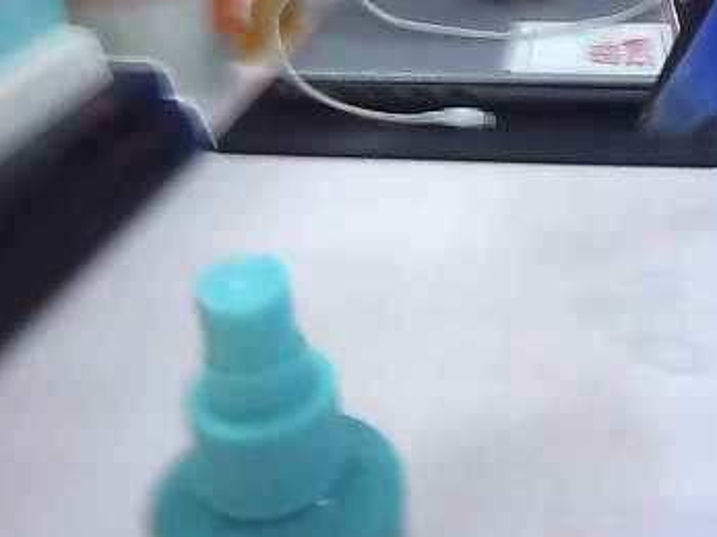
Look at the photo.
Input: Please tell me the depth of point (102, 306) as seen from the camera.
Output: Estimated at 14.4 inches.
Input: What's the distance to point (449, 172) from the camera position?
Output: I'd say 17.5 inches.
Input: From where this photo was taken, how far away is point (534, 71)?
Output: About 19.2 inches from the camera.
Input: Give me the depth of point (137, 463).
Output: That's 11.4 inches.
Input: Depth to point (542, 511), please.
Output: Looks like 10.1 inches.
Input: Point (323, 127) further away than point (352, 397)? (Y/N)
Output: Y
